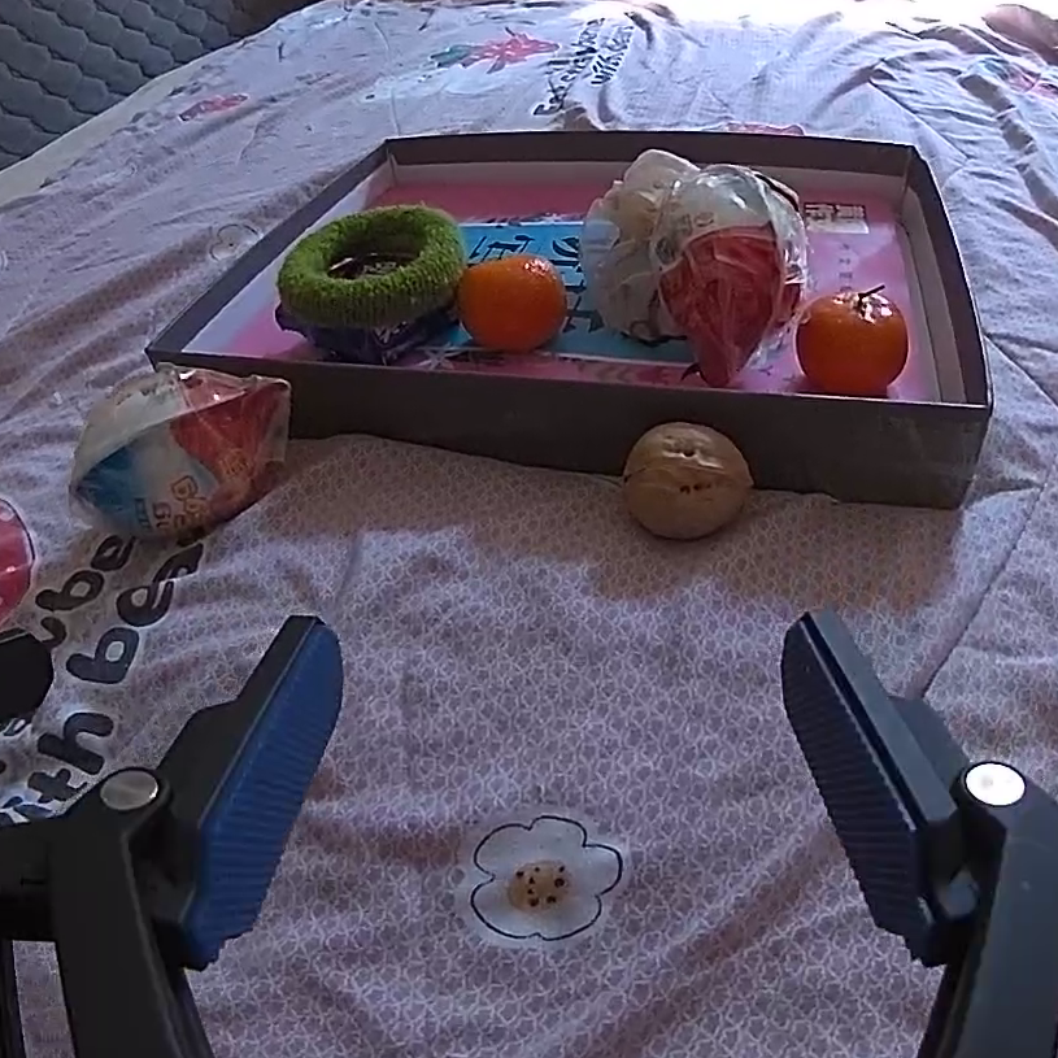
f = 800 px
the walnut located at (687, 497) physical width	4 cm
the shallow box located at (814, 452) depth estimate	22 cm
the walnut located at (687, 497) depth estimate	21 cm
